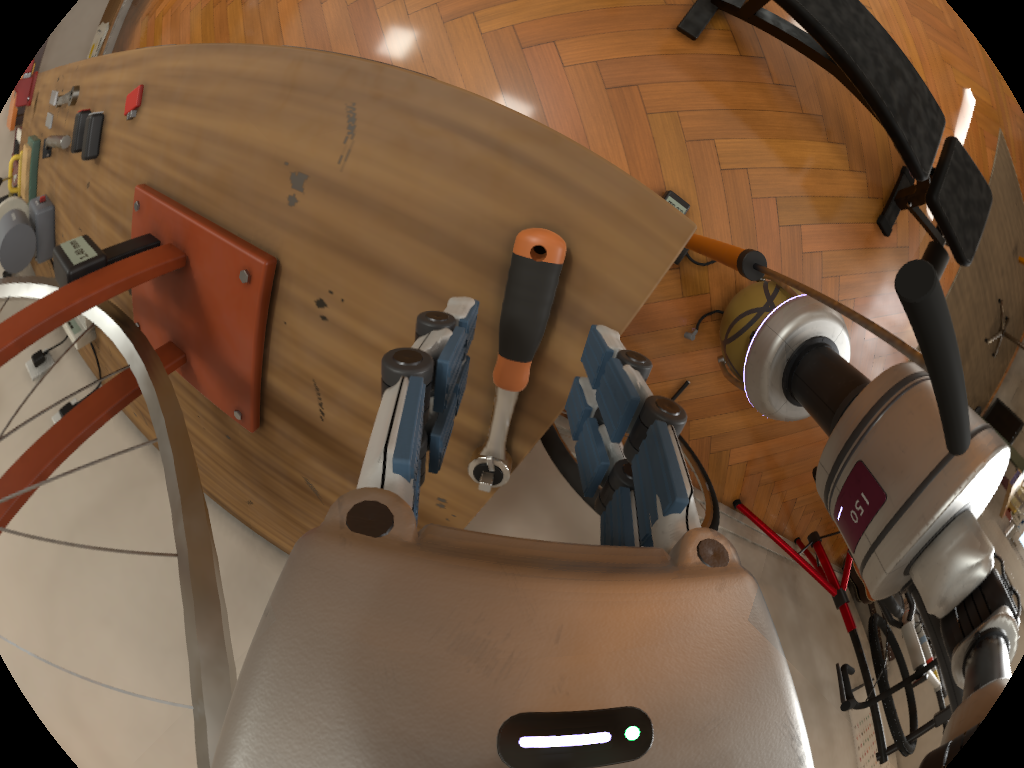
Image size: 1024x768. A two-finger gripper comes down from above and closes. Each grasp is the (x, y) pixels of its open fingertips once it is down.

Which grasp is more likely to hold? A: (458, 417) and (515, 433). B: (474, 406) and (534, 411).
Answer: B

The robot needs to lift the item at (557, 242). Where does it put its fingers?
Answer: [[479, 366], [543, 381]]

